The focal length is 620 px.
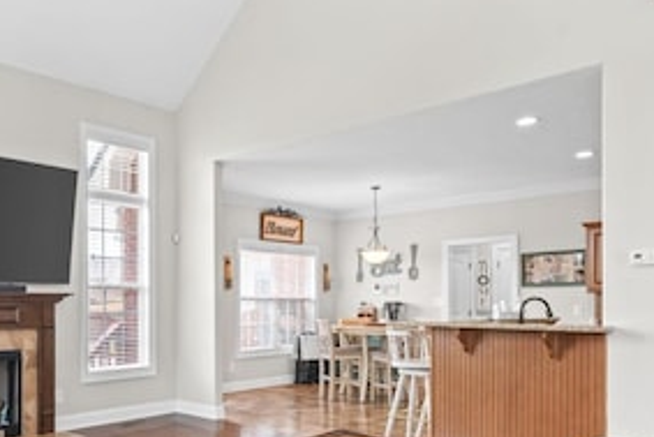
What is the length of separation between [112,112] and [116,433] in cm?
301

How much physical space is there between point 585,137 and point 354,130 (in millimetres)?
2208

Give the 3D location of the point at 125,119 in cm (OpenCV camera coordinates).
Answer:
(-198, -97, 588)

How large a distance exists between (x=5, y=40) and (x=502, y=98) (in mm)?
3794

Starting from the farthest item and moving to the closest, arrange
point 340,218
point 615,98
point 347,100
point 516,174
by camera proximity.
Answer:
point 340,218
point 516,174
point 347,100
point 615,98

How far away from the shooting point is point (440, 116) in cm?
506

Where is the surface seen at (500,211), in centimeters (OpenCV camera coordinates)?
(211, -3, 883)

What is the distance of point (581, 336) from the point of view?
4161mm

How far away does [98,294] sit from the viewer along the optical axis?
552 centimetres

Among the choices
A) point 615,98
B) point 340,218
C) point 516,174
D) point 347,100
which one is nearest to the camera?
point 615,98

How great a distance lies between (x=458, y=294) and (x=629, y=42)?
533cm

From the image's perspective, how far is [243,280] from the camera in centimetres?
853

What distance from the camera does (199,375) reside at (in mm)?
5897

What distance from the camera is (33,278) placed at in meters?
4.72

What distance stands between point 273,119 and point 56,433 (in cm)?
333

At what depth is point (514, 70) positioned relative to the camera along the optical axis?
4469 millimetres

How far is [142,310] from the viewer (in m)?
5.88

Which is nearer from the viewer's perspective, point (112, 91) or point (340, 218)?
point (112, 91)

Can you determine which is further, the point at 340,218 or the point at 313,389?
the point at 340,218

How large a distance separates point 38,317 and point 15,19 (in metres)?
2.42

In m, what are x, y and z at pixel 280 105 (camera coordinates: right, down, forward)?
(-0.45, -0.96, 5.57)

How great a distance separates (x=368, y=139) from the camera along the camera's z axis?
575cm
